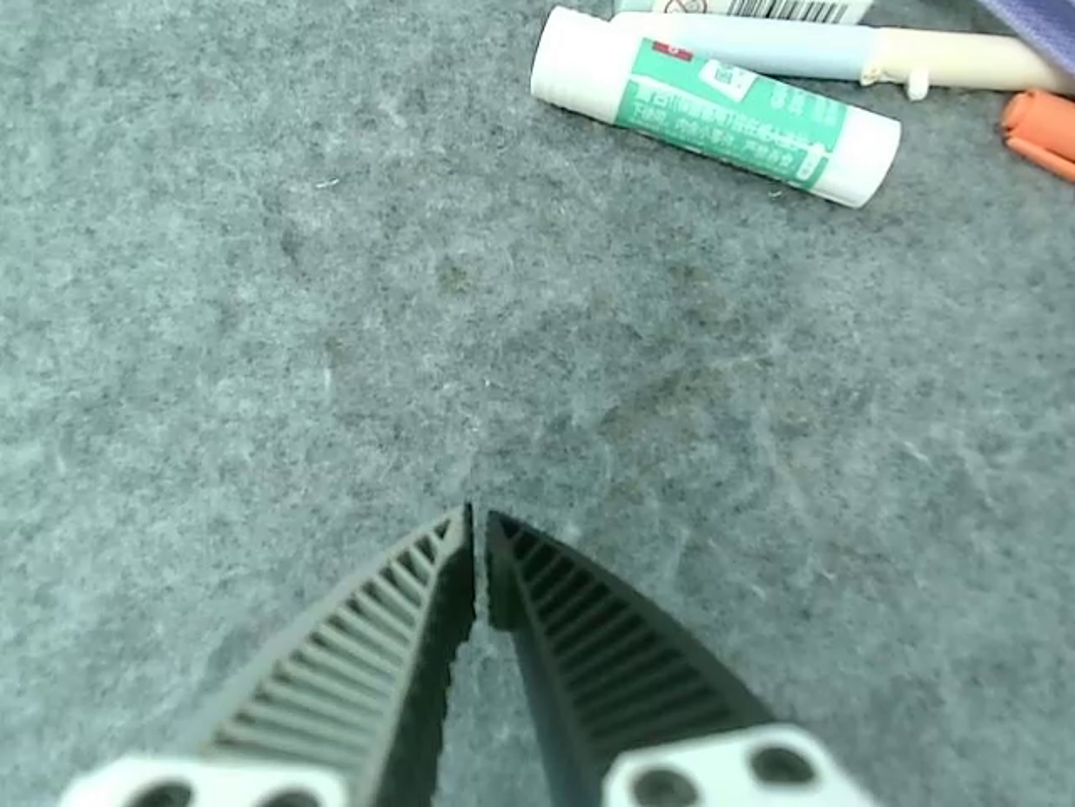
Operator: what's the real distance the glue stick at (714, 110) to the pale pen at (842, 51)
Robot: 4.0 cm
Operator: How much does the glue stick at (714, 110) measure along its longest side?
Robot: 8.1 cm
